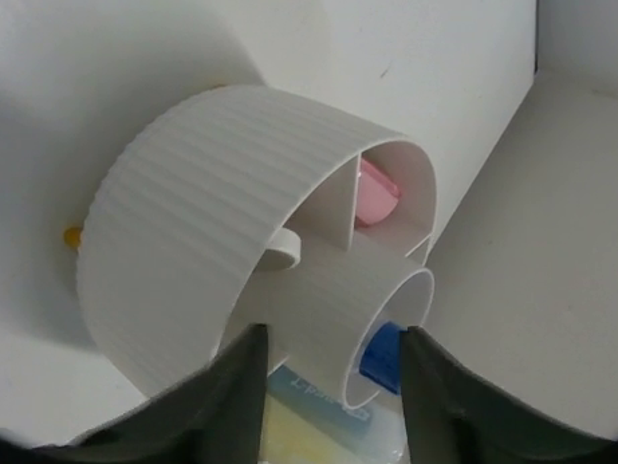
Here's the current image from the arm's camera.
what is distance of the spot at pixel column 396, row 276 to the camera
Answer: It's 187 millimeters away.
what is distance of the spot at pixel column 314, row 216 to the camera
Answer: It's 193 millimeters away.
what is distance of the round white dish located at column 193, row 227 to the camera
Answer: It's 167 millimeters away.
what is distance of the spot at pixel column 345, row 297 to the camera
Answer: It's 185 millimeters away.
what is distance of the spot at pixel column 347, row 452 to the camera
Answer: It's 222 millimeters away.
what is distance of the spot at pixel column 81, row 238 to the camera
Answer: It's 197 millimeters away.
